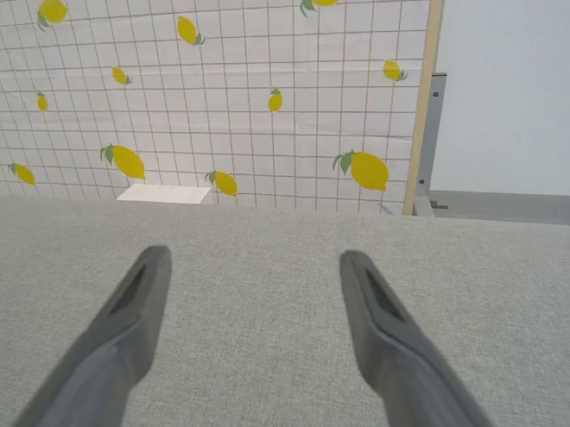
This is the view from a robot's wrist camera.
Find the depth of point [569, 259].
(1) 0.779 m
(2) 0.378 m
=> 2
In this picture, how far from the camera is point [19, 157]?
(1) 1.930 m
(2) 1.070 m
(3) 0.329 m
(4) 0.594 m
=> 2
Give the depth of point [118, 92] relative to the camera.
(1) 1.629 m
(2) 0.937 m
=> 2
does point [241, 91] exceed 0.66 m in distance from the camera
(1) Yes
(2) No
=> 1
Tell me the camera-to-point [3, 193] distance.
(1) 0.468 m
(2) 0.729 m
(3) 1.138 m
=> 3
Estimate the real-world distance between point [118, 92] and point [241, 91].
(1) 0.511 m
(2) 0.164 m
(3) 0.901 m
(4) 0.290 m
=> 4
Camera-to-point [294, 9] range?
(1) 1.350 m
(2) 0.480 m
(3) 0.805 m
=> 3
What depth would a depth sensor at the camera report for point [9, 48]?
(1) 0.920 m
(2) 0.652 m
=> 1
